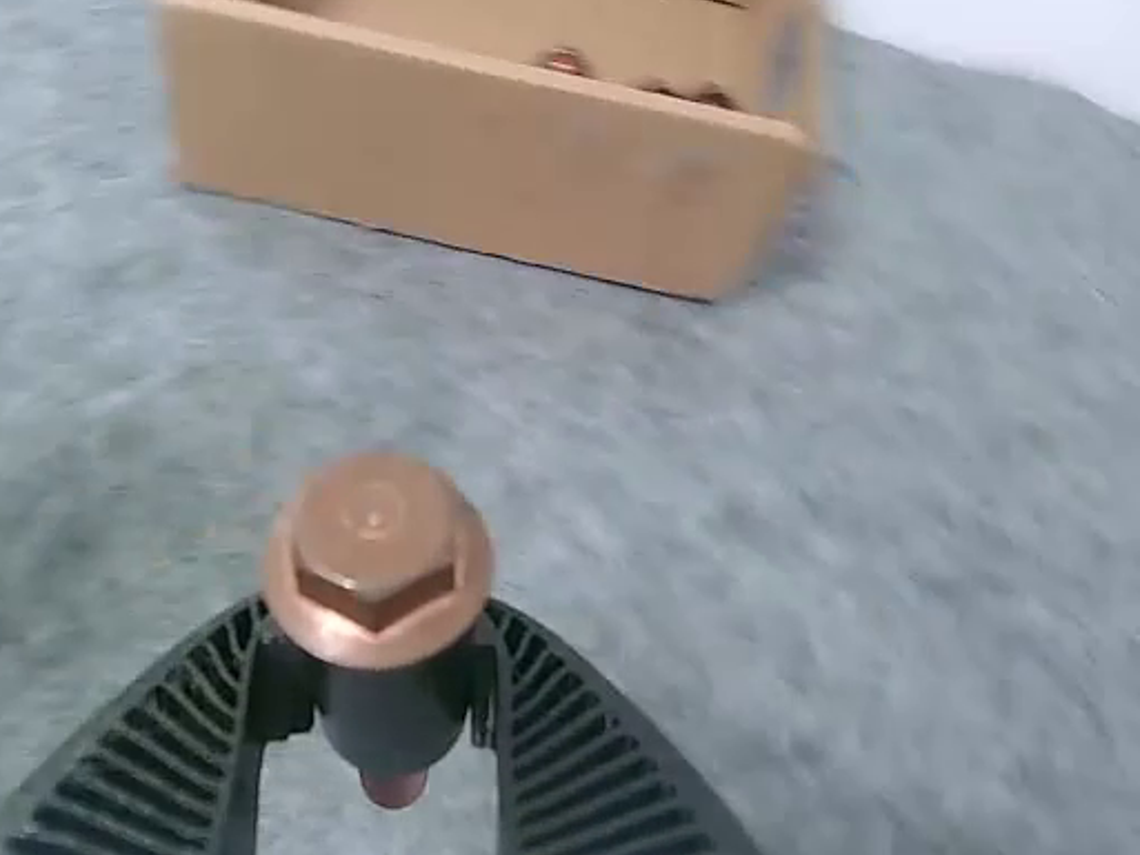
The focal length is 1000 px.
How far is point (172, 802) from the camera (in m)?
0.088
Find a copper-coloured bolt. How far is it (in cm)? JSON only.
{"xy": [376, 554], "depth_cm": 9.8}
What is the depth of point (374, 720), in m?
0.113
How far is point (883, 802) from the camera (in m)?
0.238
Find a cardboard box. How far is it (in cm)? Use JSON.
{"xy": [356, 41], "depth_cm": 27.4}
